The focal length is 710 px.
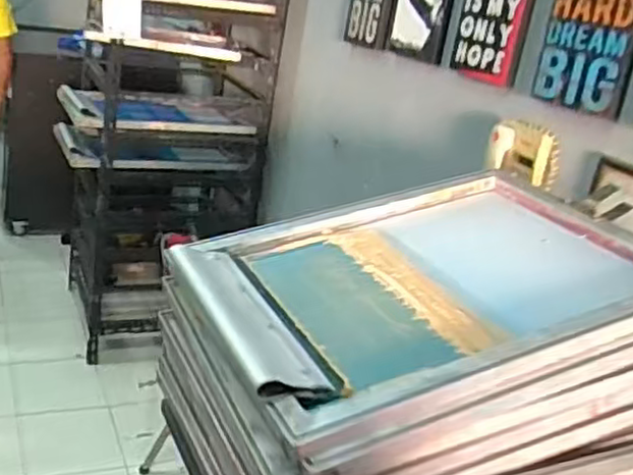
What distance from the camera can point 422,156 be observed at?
2076 millimetres

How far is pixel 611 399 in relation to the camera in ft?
3.205

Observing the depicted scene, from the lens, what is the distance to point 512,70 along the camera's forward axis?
1651 millimetres

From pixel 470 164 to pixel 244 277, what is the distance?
3.141 feet

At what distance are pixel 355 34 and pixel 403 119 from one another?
0.366m

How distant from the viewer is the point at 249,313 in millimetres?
973

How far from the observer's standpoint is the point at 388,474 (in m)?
0.841

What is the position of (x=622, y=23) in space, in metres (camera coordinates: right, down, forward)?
(0.583, -0.412, 1.385)

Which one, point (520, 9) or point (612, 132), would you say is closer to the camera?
point (612, 132)

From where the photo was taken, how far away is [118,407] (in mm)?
2721

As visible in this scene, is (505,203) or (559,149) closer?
(505,203)

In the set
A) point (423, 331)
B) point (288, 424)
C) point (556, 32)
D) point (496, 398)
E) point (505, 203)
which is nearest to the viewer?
point (288, 424)

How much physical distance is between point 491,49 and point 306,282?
920mm

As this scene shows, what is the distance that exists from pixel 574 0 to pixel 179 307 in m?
1.038

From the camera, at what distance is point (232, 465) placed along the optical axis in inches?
36.79

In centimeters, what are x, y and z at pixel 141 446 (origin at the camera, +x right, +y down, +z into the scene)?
(-61.7, 72.8, 253.3)

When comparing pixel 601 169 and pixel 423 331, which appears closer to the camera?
pixel 423 331

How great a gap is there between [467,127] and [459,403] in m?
1.096

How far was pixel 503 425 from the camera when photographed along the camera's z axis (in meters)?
0.908

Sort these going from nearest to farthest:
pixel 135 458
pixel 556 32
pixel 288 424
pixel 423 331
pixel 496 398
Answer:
1. pixel 288 424
2. pixel 496 398
3. pixel 423 331
4. pixel 556 32
5. pixel 135 458

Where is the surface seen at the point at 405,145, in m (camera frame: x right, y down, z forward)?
(0.264, -0.280, 2.148)

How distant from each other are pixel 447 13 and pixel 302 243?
3.184 ft

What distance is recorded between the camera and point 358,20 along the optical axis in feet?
7.400
